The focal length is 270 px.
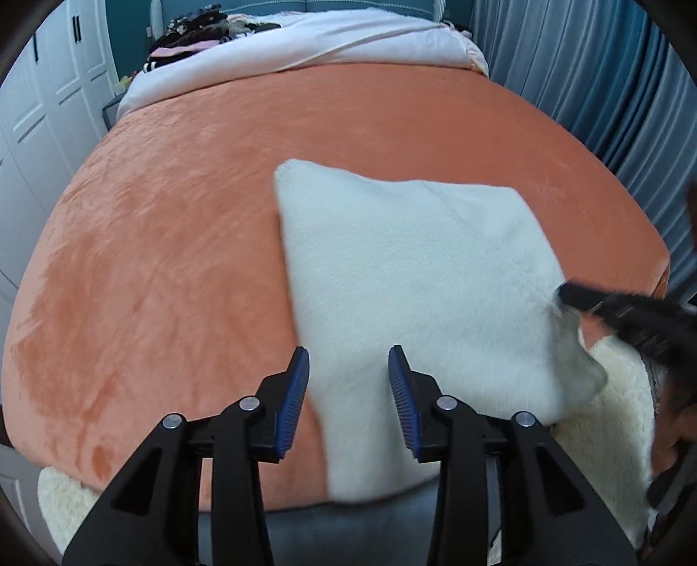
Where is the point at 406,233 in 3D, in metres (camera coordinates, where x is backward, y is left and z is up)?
(-0.193, -0.042, 0.038)

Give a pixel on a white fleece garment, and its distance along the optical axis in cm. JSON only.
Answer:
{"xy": [417, 278], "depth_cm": 17.4}

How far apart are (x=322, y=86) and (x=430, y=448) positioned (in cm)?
76.5

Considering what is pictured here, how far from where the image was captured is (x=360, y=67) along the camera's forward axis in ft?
2.405

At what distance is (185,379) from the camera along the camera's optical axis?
0.183 m

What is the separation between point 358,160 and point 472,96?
27.04 inches

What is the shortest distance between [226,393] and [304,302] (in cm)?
9.9

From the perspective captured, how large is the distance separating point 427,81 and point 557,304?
900 mm

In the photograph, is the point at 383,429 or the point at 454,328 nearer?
the point at 383,429

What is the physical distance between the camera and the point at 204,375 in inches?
7.40

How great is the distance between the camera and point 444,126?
1.519 feet

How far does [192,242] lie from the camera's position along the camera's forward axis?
26.2 centimetres

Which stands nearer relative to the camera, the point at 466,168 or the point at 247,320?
the point at 247,320

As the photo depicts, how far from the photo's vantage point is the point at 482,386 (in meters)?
0.143

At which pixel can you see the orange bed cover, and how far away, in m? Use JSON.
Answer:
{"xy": [174, 227], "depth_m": 0.275}

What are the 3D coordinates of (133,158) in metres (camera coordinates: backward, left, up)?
(-0.377, 0.446, 0.261)

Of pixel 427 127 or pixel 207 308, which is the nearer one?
pixel 207 308

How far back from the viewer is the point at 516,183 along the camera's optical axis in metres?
0.369

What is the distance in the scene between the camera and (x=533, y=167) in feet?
1.379
